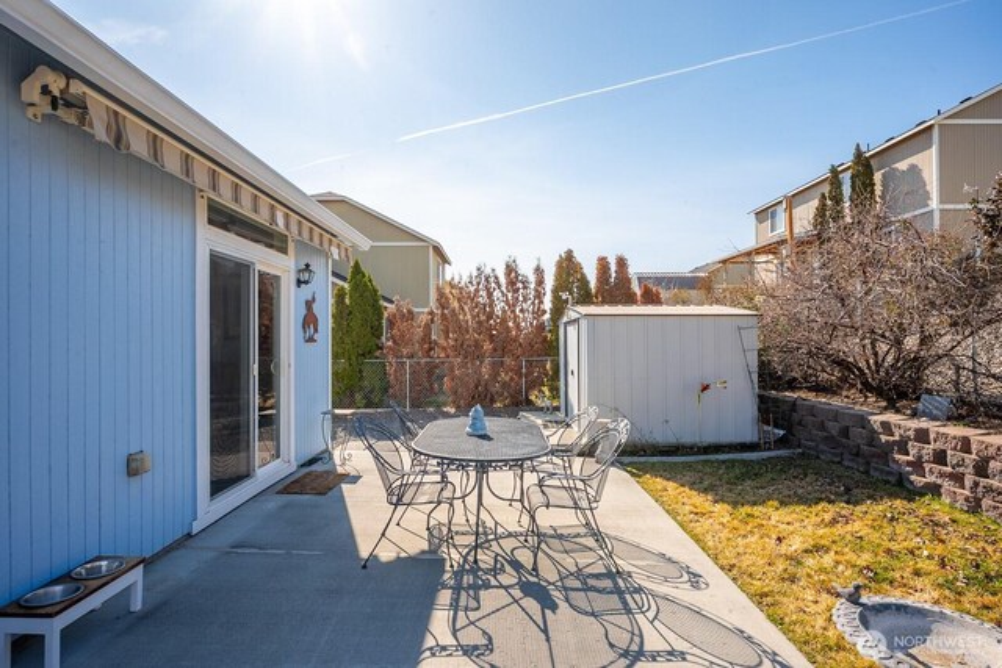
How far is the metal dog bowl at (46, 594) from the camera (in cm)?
222.6
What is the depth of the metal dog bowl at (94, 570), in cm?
248.9
